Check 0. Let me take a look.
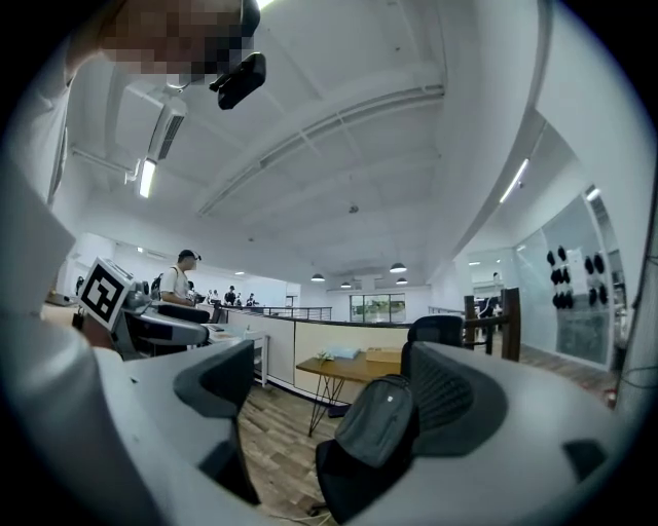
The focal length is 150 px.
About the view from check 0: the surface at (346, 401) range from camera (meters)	1.37
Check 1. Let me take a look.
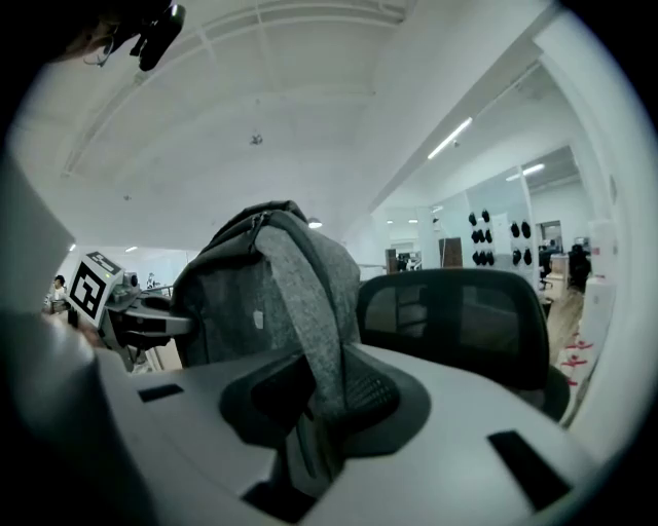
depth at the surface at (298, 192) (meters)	4.43
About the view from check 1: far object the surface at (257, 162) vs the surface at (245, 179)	surface at (245, 179)
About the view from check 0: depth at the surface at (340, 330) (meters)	1.62
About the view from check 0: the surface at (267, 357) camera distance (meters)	1.98
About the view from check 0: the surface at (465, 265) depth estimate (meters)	3.03
